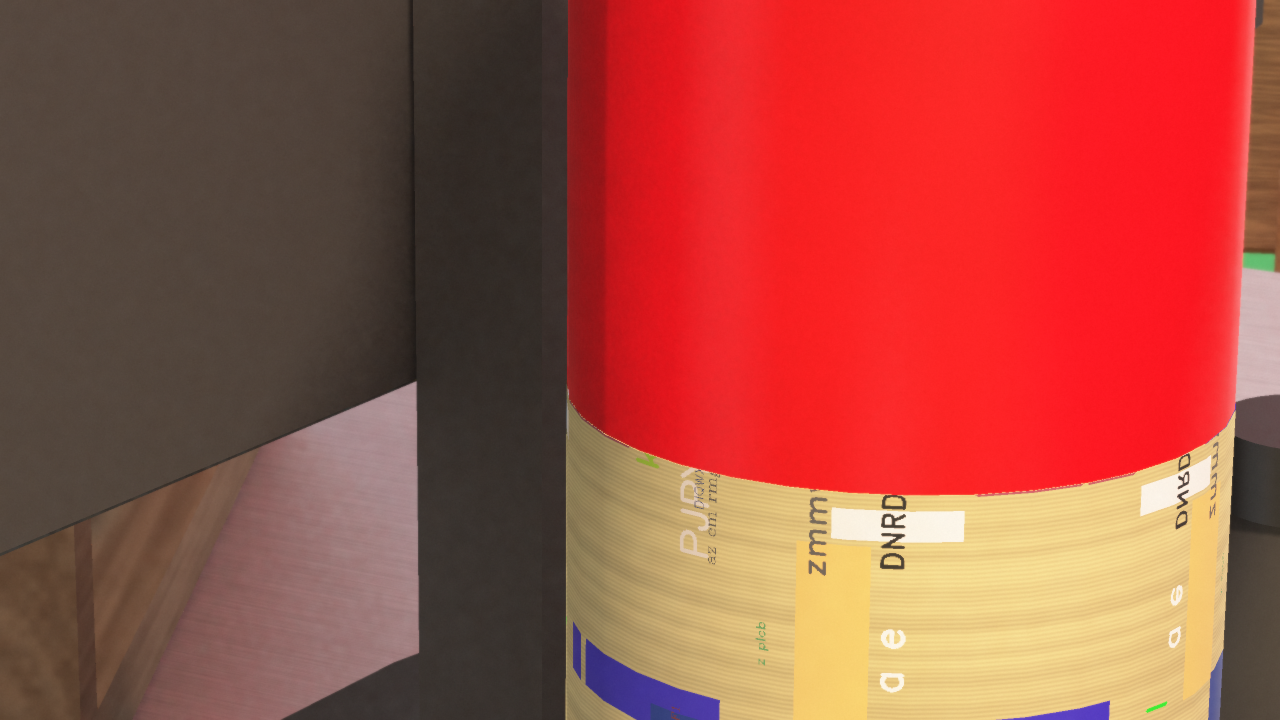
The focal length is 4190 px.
How far from the camera would you say point (9, 711) is in inches? Tell me briefly.
Answer: 31.1 inches or so.
How far from the camera would you say point (176, 337) is in inches? Tell me briefly.
Answer: 24.9 inches or so.
How far from the camera would you say point (153, 530) is in inches? Tell me briefly.
Answer: 35.8 inches or so.
How far from the camera would you say point (392, 586) is in inches? Tell me briefly.
Answer: 36.4 inches or so.
How far from the camera would you say point (410, 392) is in inches? Tell me briefly.
Answer: 41.7 inches or so.
